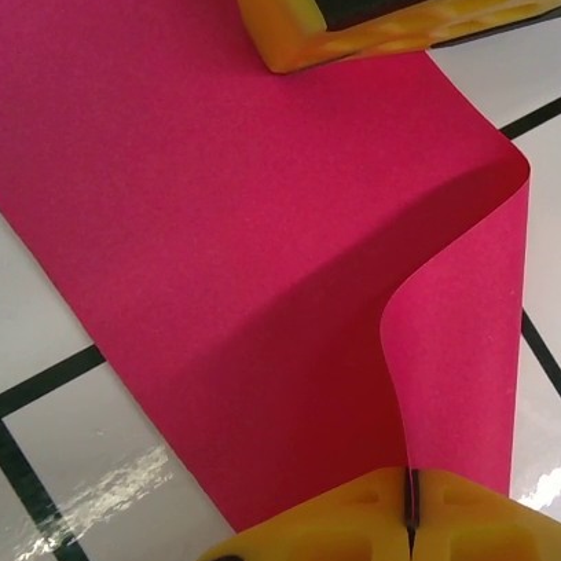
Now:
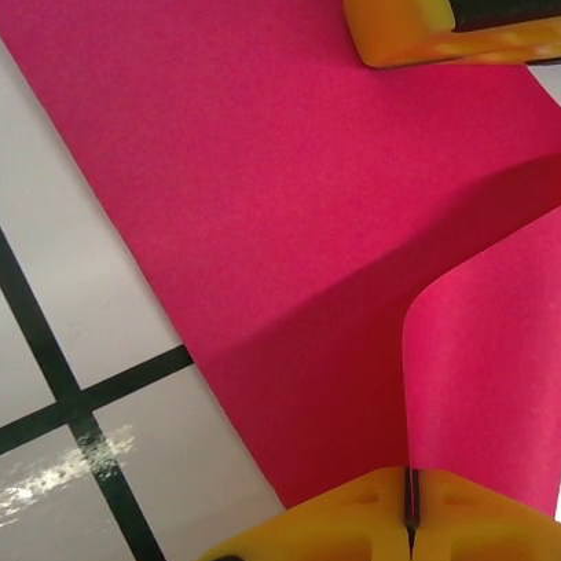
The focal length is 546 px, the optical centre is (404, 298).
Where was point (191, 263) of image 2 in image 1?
[91, 269]
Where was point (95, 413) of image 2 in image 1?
[5, 419]
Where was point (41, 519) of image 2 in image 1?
out of view
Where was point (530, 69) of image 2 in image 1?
[431, 55]
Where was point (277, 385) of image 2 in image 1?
[184, 378]
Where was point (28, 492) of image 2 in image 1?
out of view
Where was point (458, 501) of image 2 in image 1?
on the gripper
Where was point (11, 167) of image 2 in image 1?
out of view
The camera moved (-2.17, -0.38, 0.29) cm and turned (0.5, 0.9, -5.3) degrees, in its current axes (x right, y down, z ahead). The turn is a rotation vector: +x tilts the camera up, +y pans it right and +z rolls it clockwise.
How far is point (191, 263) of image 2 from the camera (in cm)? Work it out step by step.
Same point in image 1: (91, 269)
Lens distortion: small
Corrected for the turn = (91, 269) rotated by (-0.5, -0.9, 5.3) degrees = (84, 244)
Shift in x = 84 - 191 = -107 px
Pixels from centre = 84 - 404 = -320 px
Depth = (focal length * move right - pixels from centre * move ahead) / shift = (546 * (-2.17) - (-320) * 0.29) / (-107) = (-1184.82 - (-92.8)) / (-107) = -1092.02 / (-107) = 10.2 cm
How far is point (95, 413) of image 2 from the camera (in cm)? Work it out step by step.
Same point in image 1: (5, 419)
Lens distortion: too large to triangulate
Estimated depth: about 9.1 cm
